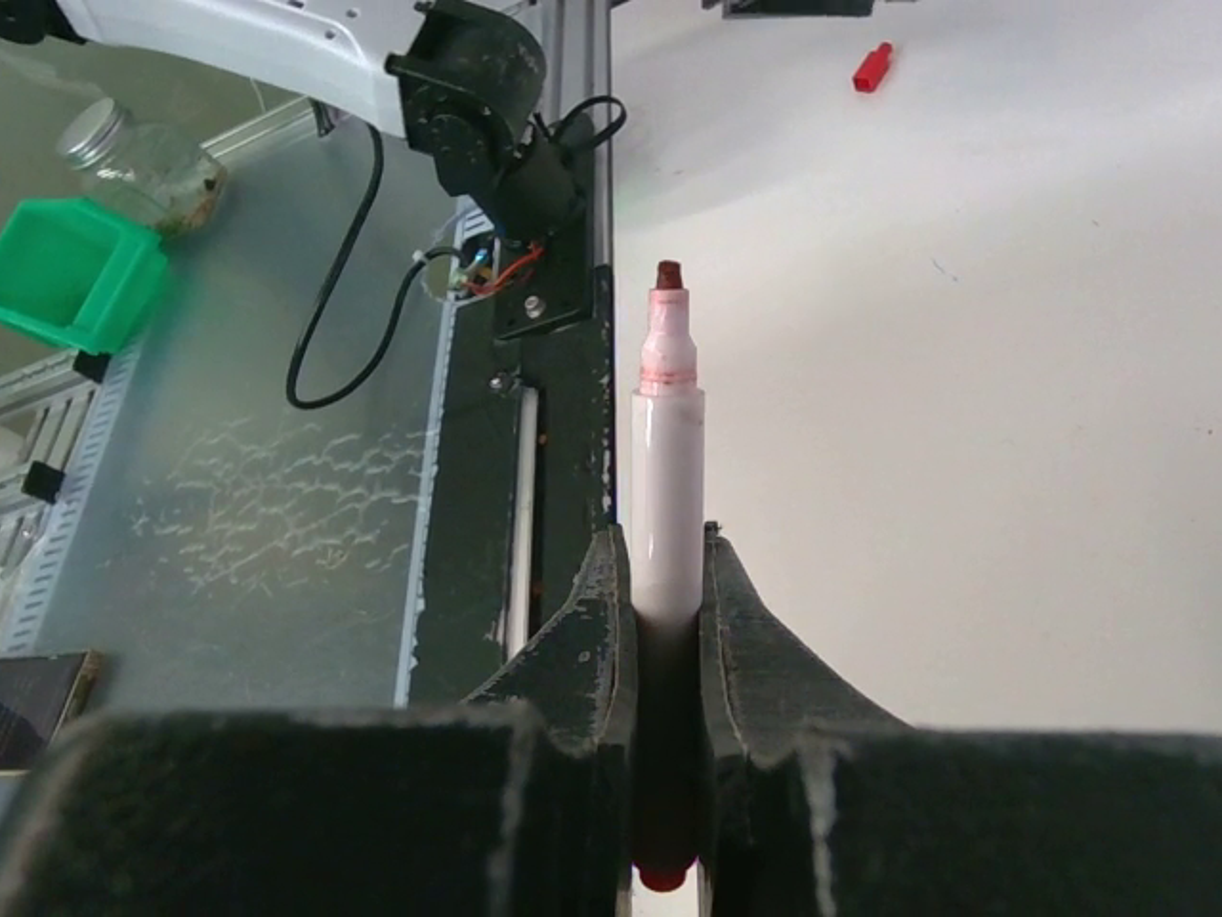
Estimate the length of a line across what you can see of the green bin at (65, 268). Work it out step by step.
Real size ≈ 13.1 cm
Opposite edges: (37, 341), (106, 209)
Apparent size = √((106 − 37)² + (341 − 209)²) = 149 px
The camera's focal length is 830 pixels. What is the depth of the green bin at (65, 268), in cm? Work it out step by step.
Distance from the camera = focal length × real size / apparent size = 830 × 13.1 / 149 = 73.0 cm
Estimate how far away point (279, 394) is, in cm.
60.6
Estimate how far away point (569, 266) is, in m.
0.539
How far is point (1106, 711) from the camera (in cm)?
31.0
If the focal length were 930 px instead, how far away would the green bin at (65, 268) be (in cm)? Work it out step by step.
Distance from the camera = focal length × real size / apparent size = 930 × 13.1 / 149 = 81.8 cm
